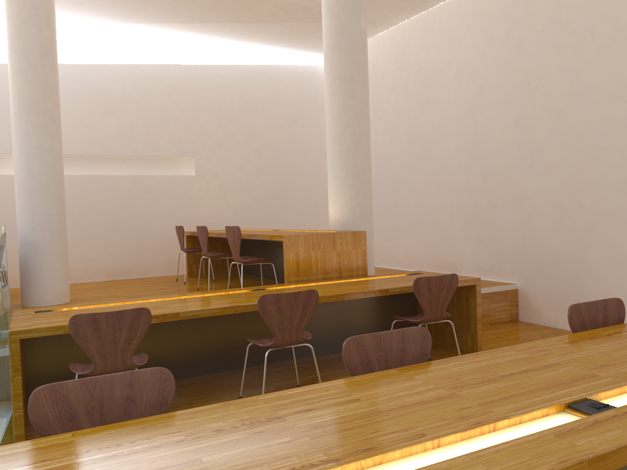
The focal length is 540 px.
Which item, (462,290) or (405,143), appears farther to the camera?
(405,143)

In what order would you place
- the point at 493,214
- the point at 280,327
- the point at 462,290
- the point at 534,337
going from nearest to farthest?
the point at 280,327
the point at 462,290
the point at 534,337
the point at 493,214

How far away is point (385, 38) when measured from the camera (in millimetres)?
7238

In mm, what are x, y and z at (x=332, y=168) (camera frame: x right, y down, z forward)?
(177, -631, 5154)

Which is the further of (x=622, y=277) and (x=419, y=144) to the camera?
(x=419, y=144)

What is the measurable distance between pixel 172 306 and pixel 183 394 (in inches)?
25.0

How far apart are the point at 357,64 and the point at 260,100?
3264 millimetres

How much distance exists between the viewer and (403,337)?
2.02 m

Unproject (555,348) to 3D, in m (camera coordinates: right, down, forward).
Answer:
(0.90, 0.42, 2.01)

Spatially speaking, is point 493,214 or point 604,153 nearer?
point 604,153

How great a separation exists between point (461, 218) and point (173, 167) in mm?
4056

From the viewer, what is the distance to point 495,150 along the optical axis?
562 centimetres

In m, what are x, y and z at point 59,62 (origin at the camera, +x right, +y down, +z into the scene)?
(-3.24, -2.20, 6.93)

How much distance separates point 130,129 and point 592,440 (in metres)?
6.99

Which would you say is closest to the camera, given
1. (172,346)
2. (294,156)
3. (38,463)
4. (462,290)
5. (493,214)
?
(38,463)

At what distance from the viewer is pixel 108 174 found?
7310 millimetres

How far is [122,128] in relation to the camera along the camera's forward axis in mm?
7173

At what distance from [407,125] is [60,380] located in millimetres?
5007

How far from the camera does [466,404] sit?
57.6 inches

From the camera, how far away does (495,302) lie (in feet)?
17.4

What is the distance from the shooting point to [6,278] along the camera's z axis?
3385 millimetres

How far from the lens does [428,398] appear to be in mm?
1521

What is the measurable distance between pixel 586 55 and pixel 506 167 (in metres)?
1.27
